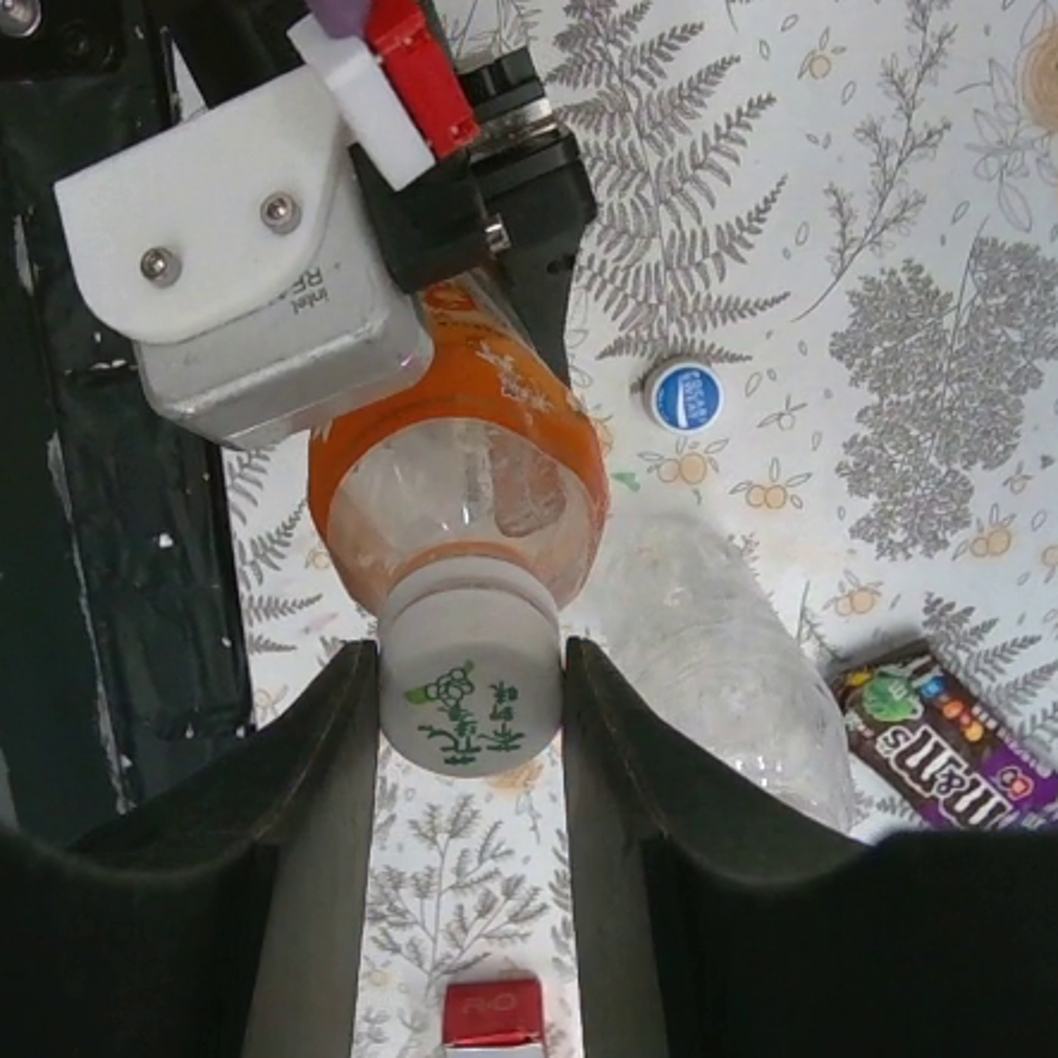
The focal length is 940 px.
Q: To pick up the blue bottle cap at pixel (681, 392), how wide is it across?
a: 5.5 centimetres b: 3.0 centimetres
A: b: 3.0 centimetres
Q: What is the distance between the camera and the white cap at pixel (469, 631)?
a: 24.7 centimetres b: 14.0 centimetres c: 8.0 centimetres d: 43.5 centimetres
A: b: 14.0 centimetres
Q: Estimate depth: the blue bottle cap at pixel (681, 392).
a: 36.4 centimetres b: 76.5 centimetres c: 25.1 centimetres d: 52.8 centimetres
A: a: 36.4 centimetres
